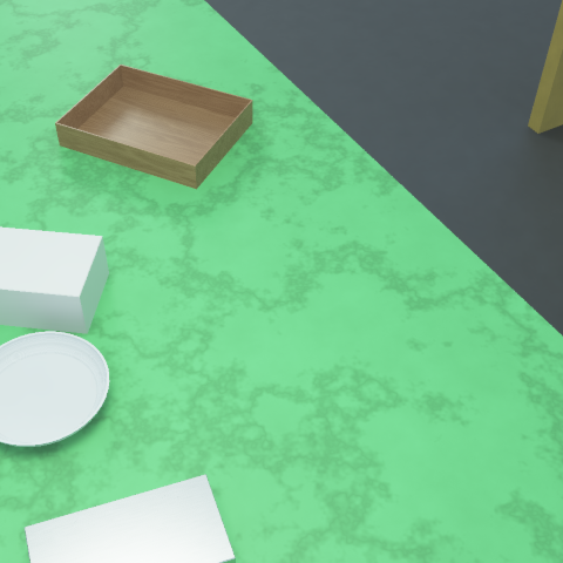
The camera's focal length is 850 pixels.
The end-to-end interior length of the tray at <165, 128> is 8.4 inches.
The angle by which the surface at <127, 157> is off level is 90 degrees.
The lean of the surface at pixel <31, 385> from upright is 90 degrees.
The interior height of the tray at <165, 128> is 1.4 inches.
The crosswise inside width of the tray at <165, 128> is 6.3 inches.
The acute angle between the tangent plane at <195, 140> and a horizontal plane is 0 degrees.
